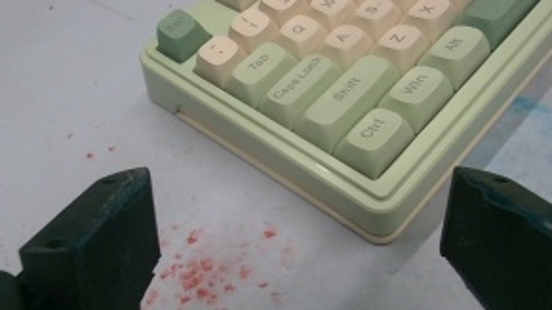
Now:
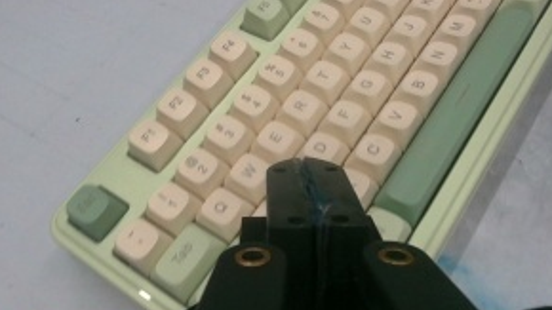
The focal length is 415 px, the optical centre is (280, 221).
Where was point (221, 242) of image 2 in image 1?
[293, 57]
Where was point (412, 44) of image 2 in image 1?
out of view
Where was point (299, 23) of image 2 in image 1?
out of view
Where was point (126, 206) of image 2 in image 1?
[210, 36]
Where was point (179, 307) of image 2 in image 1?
[250, 108]
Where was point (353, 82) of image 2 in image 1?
out of view
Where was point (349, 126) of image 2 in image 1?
out of view
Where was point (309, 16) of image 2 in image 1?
out of view
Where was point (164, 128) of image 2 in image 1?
out of view
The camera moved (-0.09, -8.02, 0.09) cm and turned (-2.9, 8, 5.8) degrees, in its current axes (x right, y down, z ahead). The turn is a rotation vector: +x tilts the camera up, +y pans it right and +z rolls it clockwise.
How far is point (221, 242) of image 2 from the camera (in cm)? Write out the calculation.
In image 1: (293, 57)
Lens distortion: small
With the camera's turn undone = (293, 57) rotated by (2.9, -8, -5.8) degrees = (216, 33)
Parallax in y = 33 − 242 = -209 px
Pixels from centre = 33 − 221 = -188 px
Depth = (focal length × move down − pixels from centre × move ahead) ÷ parallax = (415 × (-8.02) − (-188) × 0.09) ÷ (-209) = (-3328.3 − (-16.92)) ÷ (-209) = -3311.38 ÷ (-209) = 15.8 cm
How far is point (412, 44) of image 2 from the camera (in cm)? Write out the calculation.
In image 1: out of view, so can't triangulate
Depth by eye ≈ 18.5 cm
